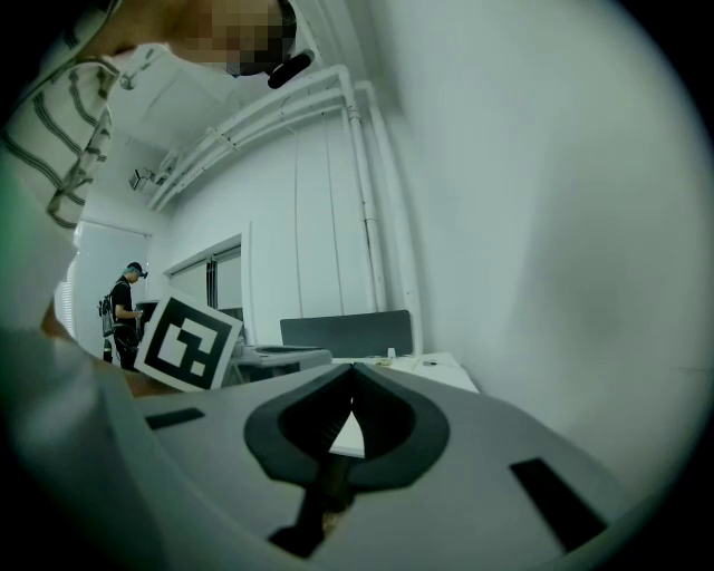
How far does the point at <365, 170> lie from the point of view of this shot?

1.02 metres

Identify whichever of the point at <379, 164> and the point at <266, 276> lies farther from the camera.

The point at <266, 276>

how far away is the point at <365, 170> from the point at <228, 293>

1.76 metres

Depth reading at the point at <228, 293>?

1.55 metres

